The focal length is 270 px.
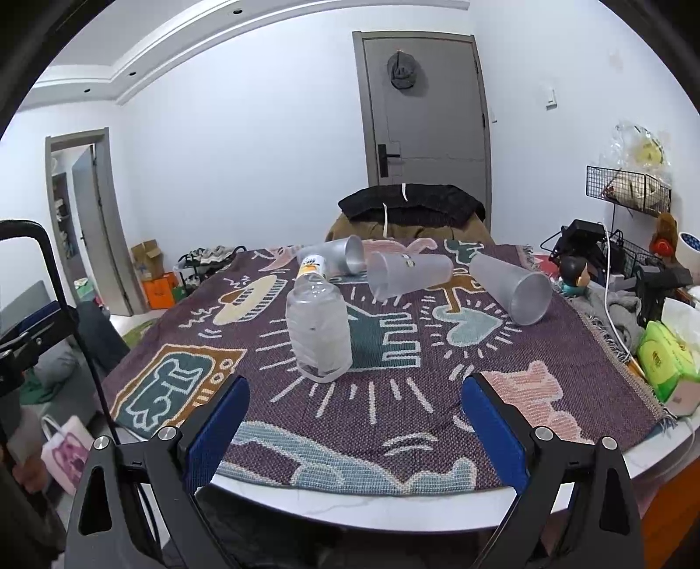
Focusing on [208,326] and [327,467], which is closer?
[327,467]

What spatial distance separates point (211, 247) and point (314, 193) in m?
1.037

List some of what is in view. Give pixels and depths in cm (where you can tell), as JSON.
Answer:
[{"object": "yellow-labelled cup", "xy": [311, 265], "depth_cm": 48.7}, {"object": "green tissue pack", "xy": [665, 359]}, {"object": "patterned tablecloth", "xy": [393, 385], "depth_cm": 29.1}, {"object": "black jacket", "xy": [411, 203], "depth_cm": 83.6}, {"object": "wire basket", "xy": [630, 186]}, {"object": "clear ribbed cup", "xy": [318, 330]}]

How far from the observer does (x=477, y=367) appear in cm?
29.3

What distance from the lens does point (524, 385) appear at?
252 millimetres

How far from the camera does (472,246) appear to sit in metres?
0.627

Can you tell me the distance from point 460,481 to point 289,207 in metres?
1.976

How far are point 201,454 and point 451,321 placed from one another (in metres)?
0.382

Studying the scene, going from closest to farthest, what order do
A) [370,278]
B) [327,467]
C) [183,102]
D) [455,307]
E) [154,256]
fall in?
1. [327,467]
2. [455,307]
3. [370,278]
4. [183,102]
5. [154,256]

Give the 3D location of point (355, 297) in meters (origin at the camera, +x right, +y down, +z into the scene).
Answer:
(0.001, -0.007, 0.493)

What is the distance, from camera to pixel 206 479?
6.3 centimetres

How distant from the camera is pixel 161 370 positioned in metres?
0.333

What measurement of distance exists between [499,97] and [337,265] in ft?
5.273

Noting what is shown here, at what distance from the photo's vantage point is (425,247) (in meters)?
0.649

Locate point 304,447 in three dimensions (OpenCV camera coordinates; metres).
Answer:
(-0.047, 0.138, 0.225)

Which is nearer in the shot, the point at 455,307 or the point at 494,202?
the point at 455,307

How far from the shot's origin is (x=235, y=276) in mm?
636

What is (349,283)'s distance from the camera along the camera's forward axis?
1.803 feet
